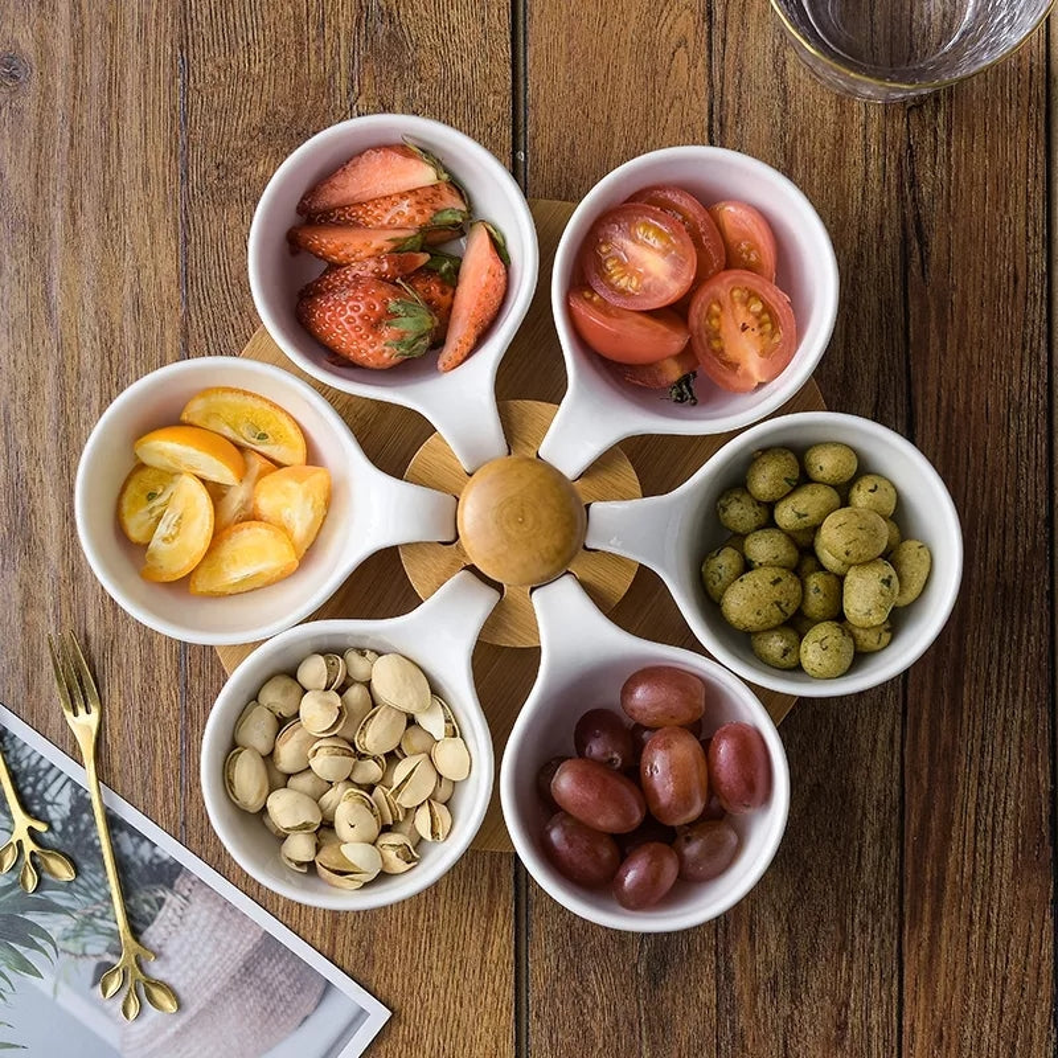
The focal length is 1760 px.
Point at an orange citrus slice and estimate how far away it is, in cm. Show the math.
Pixel: (247, 422)
Edges: (191, 398), (306, 448)
Apparent size = √((306 − 191)² + (448 − 398)²) = 125 px
Physical size ≈ 4.2 cm
Depth = focal length × physical size ÷ apparent size = 1760 × 4.2 ÷ 125 = 59.1 cm
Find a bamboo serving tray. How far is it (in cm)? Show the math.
Pixel: (524, 427)
Edges: (508, 851), (534, 200)
Apparent size = √((534 − 508)² + (851 − 200)²) = 652 px
Physical size ≈ 22.2 cm
Depth = focal length × physical size ÷ apparent size = 1760 × 22.2 ÷ 652 = 59.9 cm
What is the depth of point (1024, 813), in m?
0.63
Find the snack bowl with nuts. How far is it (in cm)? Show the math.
Pixel: (702, 533)
Edges: (589, 530), (962, 557)
Apparent size = √((962 − 589)² + (557 − 530)²) = 374 px
Physical size ≈ 12.2 cm
Depth = focal length × physical size ÷ apparent size = 1760 × 12.2 ÷ 374 = 57.4 cm
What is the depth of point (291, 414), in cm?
59.1
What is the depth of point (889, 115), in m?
0.63
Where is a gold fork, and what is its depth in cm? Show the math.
Pixel: (87, 738)
Edges: (66, 635), (138, 1013)
Apparent size = √((138 − 66)² + (1013 − 635)²) = 385 px
Physical size ≈ 13.7 cm
Depth = focal length × physical size ÷ apparent size = 1760 × 13.7 ÷ 385 = 62.6 cm
